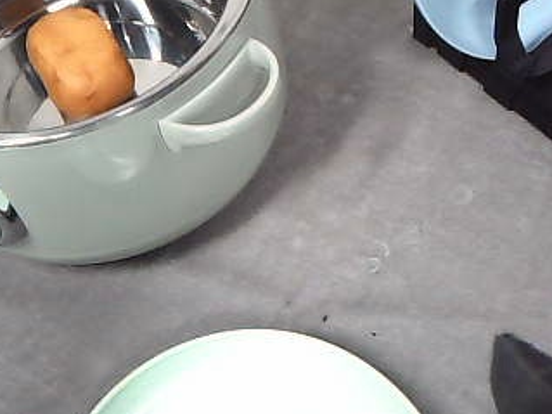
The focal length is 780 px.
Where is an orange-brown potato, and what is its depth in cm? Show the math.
Location: (77, 56)
Edges: (44, 80), (117, 41)
Span in pixels = √((117 - 44)² + (80 - 41)²) = 83 px
Physical span ≈ 5.1 cm
Depth = focal length × physical span / span in pixels = 780 × 5.1 / 83 = 47.9 cm
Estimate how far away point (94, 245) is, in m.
0.447
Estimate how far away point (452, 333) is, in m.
0.429
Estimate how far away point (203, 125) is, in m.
0.409
